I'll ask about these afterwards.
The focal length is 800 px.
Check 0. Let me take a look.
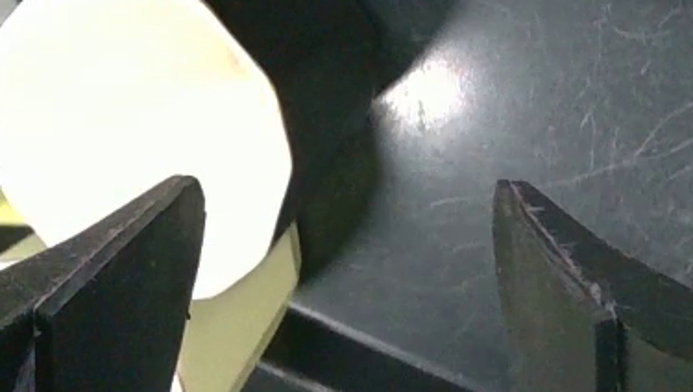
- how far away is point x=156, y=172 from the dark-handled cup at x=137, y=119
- about 0.014m
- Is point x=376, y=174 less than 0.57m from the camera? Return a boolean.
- true
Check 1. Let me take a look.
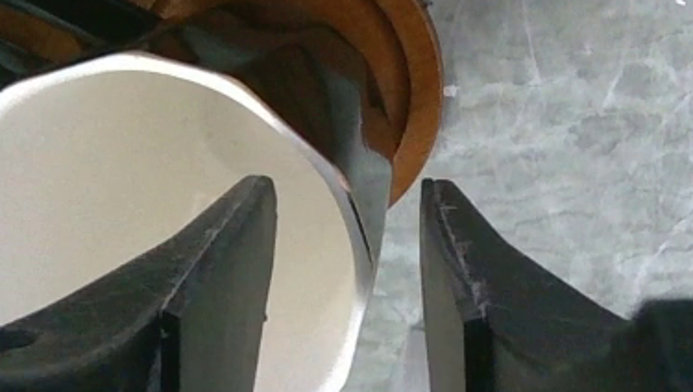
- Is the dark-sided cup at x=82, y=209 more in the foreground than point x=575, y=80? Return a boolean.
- true
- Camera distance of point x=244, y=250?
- about 0.128m
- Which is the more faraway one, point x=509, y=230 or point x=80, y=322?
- point x=509, y=230
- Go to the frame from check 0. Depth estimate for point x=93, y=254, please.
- about 0.104m
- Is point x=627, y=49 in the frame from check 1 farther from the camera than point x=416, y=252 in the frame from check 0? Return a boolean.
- false
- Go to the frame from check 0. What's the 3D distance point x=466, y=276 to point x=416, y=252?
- about 0.021m
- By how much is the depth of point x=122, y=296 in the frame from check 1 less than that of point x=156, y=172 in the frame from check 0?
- 0.107m
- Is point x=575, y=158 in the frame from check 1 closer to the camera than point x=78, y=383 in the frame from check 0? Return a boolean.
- false
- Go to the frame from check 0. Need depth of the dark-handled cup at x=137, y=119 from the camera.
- about 0.194m
